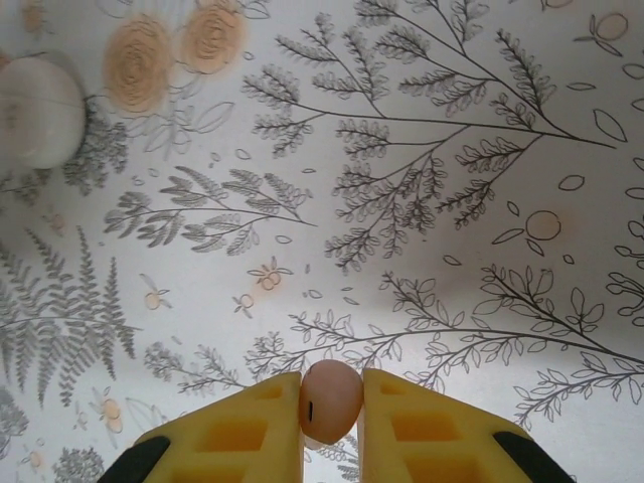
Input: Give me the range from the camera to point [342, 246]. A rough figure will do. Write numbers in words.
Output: Fourteen centimetres.
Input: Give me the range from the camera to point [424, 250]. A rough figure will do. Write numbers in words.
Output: Thirteen centimetres.
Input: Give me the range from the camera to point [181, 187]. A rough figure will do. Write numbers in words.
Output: Seventeen centimetres.
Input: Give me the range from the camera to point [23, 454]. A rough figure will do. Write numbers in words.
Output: Twenty-three centimetres.
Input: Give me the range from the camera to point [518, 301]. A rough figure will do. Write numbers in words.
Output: Twelve centimetres.
